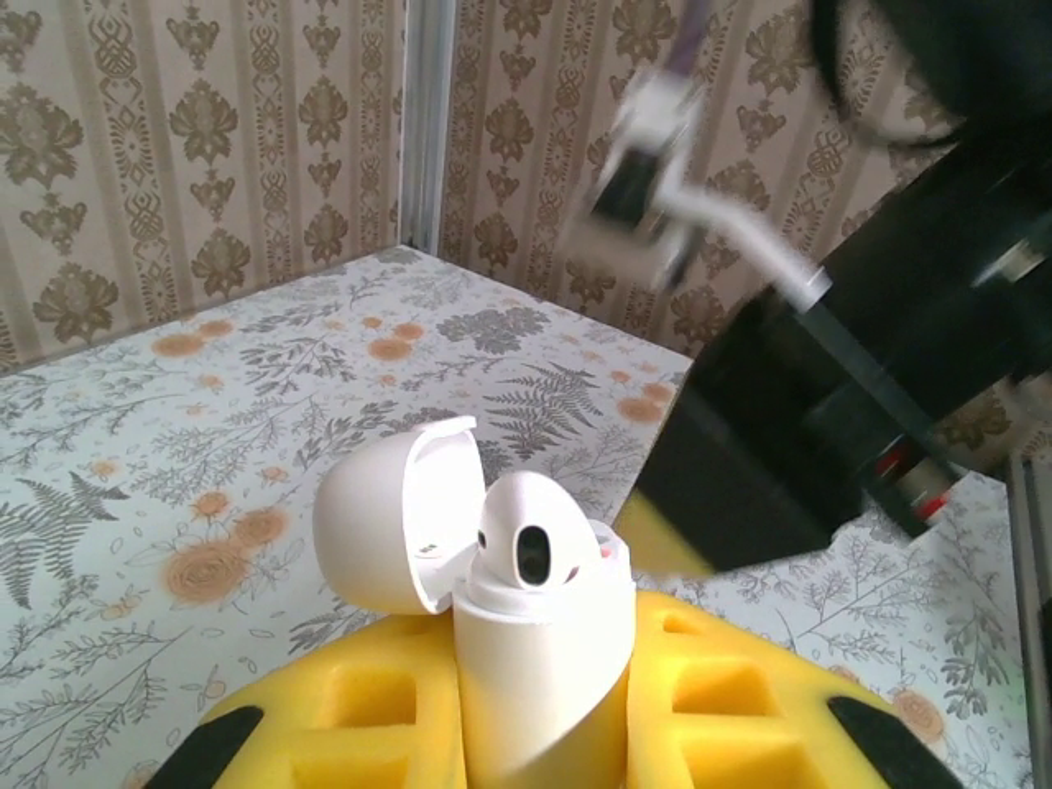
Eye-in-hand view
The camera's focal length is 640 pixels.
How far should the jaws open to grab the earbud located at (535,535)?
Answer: 1.2 cm
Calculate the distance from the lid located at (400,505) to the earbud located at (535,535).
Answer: 1.4 cm
